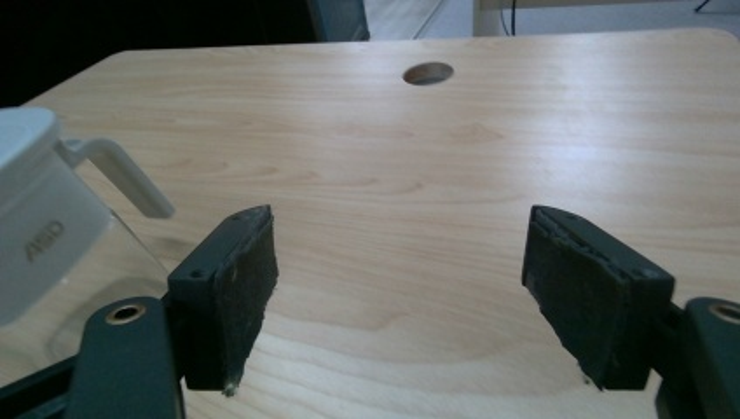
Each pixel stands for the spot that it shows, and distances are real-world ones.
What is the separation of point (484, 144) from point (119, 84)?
1.677ft

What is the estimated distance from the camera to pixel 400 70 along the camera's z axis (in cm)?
38.8

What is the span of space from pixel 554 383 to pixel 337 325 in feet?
0.33

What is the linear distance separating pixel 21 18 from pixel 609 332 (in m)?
1.35

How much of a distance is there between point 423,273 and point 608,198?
0.12 m

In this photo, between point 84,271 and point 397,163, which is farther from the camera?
point 397,163

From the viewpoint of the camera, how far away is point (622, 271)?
0.225ft

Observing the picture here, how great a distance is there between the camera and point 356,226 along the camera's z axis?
0.24 metres

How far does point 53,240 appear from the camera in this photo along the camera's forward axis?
0.15 metres

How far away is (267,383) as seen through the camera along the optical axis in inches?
7.01

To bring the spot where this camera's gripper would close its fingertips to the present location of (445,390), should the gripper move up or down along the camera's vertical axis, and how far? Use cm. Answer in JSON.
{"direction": "down", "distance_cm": 6.9}

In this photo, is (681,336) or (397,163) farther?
(397,163)

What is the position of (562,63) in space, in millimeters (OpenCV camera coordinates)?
(174, -132, 337)

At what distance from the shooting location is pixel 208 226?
0.27 metres

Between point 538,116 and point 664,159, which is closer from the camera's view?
point 664,159

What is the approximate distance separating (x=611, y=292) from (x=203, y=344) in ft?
0.25

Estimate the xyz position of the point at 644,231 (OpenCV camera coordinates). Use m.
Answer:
(0.147, 0.011, 0.199)

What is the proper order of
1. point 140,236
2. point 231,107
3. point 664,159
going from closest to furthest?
point 664,159 < point 140,236 < point 231,107

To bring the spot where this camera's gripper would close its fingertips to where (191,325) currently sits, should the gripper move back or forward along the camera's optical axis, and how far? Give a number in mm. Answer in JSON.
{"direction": "back", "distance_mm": 44}

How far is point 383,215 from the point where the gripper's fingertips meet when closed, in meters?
0.13

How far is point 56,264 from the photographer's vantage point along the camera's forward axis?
0.15 metres

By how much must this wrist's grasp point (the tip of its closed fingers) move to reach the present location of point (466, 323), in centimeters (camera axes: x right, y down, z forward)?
(3.8, 4.6, 6.9)

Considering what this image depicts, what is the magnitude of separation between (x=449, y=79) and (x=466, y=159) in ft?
0.41

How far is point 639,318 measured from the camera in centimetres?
6.8

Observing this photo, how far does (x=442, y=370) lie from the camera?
168 millimetres

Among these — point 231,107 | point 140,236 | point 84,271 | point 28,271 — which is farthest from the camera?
point 231,107

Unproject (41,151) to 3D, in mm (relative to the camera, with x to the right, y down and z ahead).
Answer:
(-127, -23, 146)
